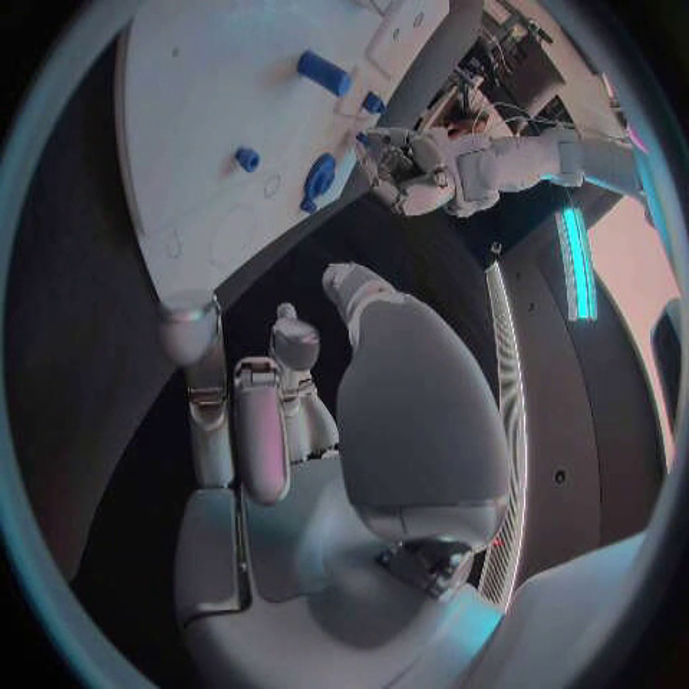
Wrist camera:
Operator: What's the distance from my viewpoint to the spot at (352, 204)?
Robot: 50.6 cm
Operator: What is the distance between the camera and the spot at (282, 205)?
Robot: 21.9 cm
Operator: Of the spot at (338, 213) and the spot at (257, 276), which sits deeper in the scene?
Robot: the spot at (338, 213)
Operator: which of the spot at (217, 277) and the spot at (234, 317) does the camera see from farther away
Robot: the spot at (234, 317)
